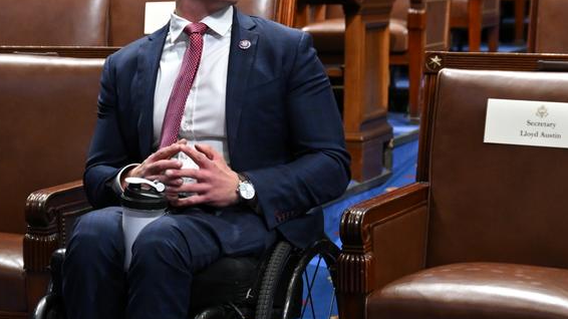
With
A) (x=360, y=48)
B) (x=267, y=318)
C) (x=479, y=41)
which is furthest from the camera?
(x=479, y=41)

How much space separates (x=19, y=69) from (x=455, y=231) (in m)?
1.05

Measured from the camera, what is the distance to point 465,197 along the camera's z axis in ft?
9.14

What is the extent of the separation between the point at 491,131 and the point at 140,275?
85cm

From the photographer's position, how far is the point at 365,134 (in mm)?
4531

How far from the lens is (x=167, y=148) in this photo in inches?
93.7

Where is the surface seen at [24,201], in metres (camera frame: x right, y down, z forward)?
(-0.58, 0.09, 3.05)

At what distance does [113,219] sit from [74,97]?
2.37 ft

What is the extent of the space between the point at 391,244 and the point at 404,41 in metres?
2.96

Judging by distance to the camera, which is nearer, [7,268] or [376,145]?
[7,268]

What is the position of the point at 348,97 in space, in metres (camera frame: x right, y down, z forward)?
(0.21, -0.20, 4.52)

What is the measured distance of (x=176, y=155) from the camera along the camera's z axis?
2.48 meters

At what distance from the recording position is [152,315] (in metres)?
2.24

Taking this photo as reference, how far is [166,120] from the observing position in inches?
100

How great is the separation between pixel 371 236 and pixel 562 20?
129cm

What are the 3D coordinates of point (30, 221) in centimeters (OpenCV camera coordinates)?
(-49, 12, 261)

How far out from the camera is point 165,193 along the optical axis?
7.90ft

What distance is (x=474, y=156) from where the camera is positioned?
110 inches

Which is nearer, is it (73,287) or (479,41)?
(73,287)

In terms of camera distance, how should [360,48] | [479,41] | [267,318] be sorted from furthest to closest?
[479,41]
[360,48]
[267,318]

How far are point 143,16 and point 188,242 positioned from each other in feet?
4.94

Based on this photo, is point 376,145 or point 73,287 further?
point 376,145

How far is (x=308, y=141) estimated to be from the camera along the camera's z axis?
8.36 ft
